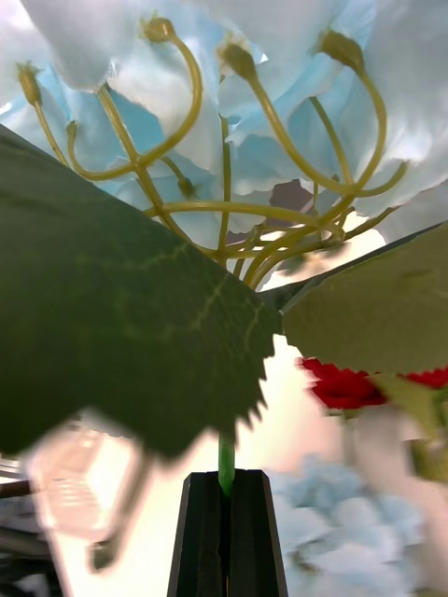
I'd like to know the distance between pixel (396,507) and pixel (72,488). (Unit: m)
about 0.635 m
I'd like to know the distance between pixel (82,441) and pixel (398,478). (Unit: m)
about 0.704 m
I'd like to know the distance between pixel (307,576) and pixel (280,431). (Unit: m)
about 0.197 m
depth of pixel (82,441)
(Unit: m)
about 0.820 m
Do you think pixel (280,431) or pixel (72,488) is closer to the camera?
pixel (280,431)
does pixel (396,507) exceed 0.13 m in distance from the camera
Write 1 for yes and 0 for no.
1
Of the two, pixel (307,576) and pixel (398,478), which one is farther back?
pixel (398,478)
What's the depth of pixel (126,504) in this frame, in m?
about 0.639 m
